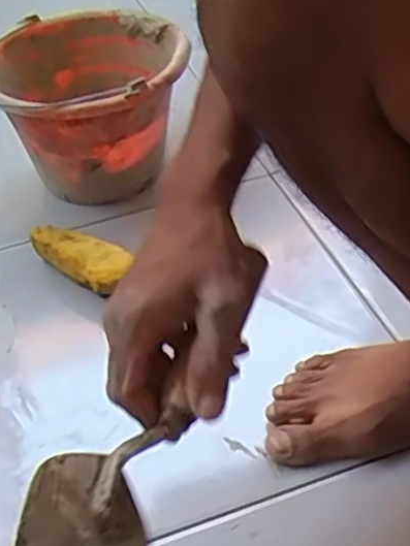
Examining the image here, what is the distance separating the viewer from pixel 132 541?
0.395 meters

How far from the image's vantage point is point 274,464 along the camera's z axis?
1.865ft

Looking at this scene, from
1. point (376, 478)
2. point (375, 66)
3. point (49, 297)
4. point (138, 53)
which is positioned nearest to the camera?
point (375, 66)

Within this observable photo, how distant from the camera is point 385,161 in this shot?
33.8cm

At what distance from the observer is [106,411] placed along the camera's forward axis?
61.9 cm

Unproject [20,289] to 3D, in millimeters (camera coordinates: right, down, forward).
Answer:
(-199, 18, 749)

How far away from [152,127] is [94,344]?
0.818 feet

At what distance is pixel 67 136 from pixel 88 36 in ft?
0.645

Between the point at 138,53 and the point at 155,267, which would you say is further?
the point at 138,53

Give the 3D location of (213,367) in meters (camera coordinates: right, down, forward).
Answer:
(0.004, 0.052, 0.383)

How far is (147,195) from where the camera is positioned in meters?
0.825

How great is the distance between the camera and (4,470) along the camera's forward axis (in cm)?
58.0

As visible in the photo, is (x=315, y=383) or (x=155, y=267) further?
(x=315, y=383)

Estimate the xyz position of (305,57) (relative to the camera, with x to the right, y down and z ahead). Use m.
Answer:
(0.041, -0.088, 0.287)

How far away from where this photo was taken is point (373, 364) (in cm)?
59.6

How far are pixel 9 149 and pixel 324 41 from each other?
0.764 meters

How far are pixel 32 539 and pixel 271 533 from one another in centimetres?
24.3

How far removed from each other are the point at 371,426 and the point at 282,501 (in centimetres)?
9.1

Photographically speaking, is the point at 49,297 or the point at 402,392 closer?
the point at 402,392

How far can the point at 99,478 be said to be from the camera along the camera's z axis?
1.279 ft

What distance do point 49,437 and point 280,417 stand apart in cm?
19.8

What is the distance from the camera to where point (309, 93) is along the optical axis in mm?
306

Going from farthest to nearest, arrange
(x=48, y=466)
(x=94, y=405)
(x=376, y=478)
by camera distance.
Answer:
1. (x=94, y=405)
2. (x=376, y=478)
3. (x=48, y=466)
